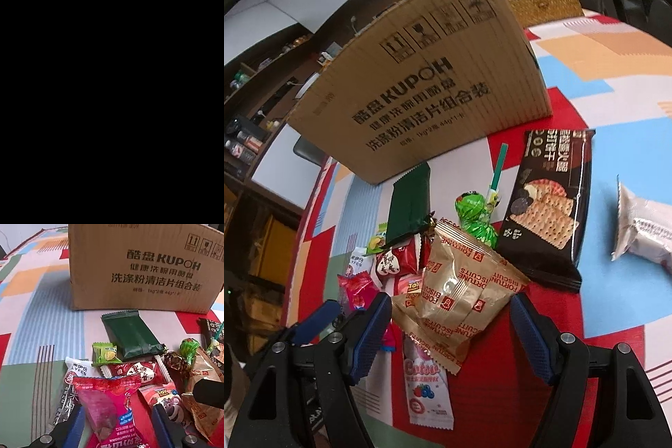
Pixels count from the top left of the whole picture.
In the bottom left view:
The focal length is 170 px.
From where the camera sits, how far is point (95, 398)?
0.118 m

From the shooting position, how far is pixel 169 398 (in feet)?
0.448

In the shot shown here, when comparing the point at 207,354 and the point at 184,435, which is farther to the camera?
the point at 207,354

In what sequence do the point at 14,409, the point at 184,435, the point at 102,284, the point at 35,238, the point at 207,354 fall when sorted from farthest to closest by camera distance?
the point at 35,238
the point at 102,284
the point at 207,354
the point at 14,409
the point at 184,435

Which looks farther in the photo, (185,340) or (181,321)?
(181,321)

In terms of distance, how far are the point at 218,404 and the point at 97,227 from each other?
0.195 metres

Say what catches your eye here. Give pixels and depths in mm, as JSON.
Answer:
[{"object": "cardboard box", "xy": [147, 261], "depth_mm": 186}, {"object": "pink-red hawthorn packet", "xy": [112, 420], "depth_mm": 109}, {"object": "Toy Story packet", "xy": [168, 398], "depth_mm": 137}, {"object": "dark green packet", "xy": [133, 334], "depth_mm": 195}]

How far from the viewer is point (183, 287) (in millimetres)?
215

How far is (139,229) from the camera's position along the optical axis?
15.6 centimetres

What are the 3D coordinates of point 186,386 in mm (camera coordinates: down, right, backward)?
(46, 72, -142)

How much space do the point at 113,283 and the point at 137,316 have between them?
0.056 meters

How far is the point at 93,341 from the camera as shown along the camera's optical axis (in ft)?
0.648

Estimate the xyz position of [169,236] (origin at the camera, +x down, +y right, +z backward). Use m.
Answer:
(-0.120, 0.064, -0.161)

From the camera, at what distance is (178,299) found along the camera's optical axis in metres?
0.232

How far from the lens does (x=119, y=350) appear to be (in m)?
0.177

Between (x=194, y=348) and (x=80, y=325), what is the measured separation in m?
0.145

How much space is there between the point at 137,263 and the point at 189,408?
16.8 centimetres

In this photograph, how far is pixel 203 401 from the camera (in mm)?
100
